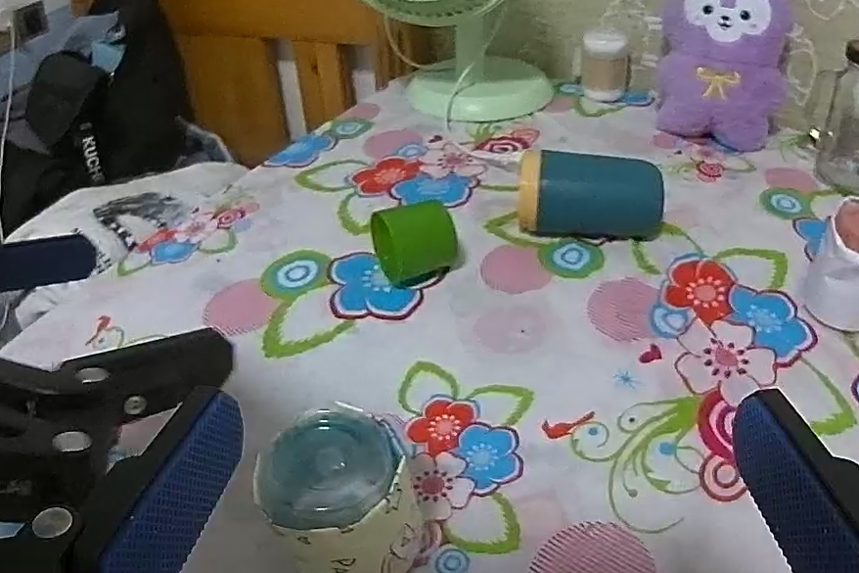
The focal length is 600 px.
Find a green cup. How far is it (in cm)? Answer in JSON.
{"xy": [411, 237], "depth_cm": 40.0}
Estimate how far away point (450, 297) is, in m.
0.41
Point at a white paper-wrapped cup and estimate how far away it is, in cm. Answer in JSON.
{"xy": [845, 290], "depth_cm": 34.8}
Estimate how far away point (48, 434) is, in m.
0.09
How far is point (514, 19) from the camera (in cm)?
75.2
